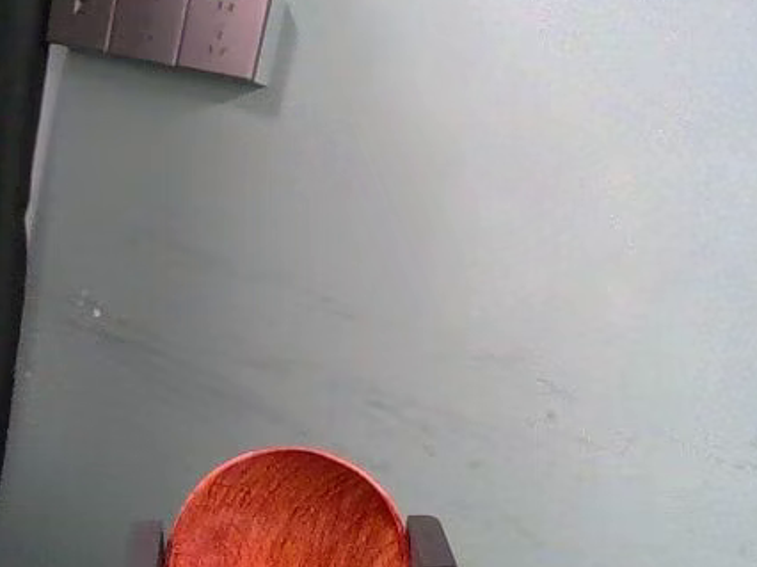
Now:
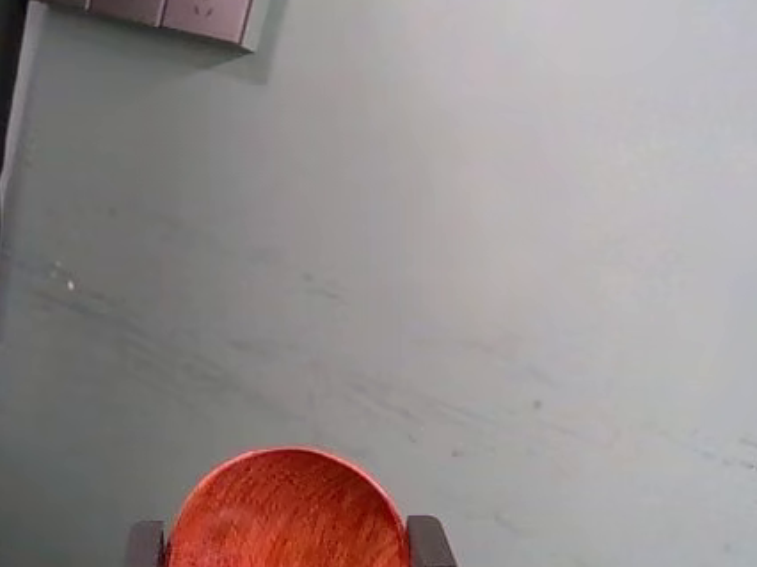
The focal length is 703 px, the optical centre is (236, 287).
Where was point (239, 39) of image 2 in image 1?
[251, 75]
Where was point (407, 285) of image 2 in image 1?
[421, 303]
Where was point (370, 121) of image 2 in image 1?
[379, 148]
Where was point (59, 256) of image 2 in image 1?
[85, 285]
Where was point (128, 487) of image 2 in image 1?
[157, 507]
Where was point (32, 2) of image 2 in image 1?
[54, 46]
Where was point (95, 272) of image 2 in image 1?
[119, 300]
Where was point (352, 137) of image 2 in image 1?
[362, 164]
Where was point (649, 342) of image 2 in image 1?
[656, 352]
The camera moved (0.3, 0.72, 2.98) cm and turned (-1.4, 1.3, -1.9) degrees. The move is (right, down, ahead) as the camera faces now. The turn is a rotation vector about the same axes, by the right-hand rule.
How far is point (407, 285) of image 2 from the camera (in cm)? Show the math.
Match in image 1: (421, 303)
Lens distortion: small
Corrected for the turn = (421, 303) rotated by (1.4, -1.3, 1.9) degrees = (404, 292)
Disparity in y = 292 − 285 = 7 px, too small to triangulate
Depth ≈ 63.8 cm
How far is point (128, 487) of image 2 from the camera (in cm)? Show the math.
Match in image 1: (157, 507)
Lens distortion: small
Corrected for the turn = (157, 507) rotated by (1.4, -1.3, 1.9) degrees = (134, 486)
Disparity in x = 134 − 128 = 6 px, too small to triangulate
Depth ≈ 79.8 cm
